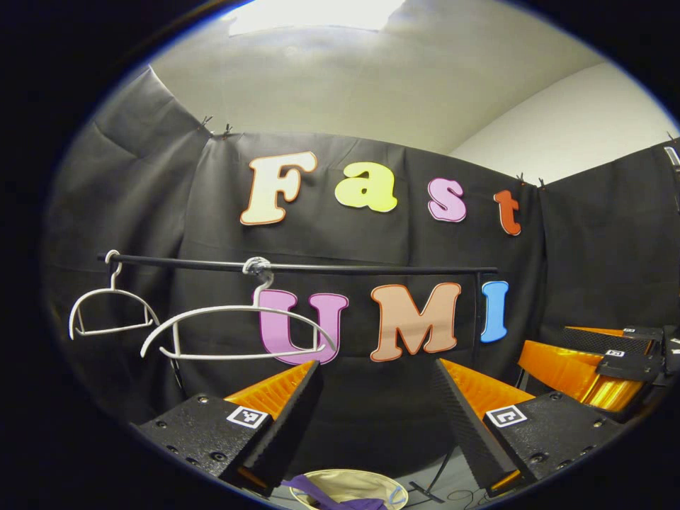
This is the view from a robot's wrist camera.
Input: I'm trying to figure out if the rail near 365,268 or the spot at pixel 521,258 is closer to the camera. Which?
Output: rail near 365,268
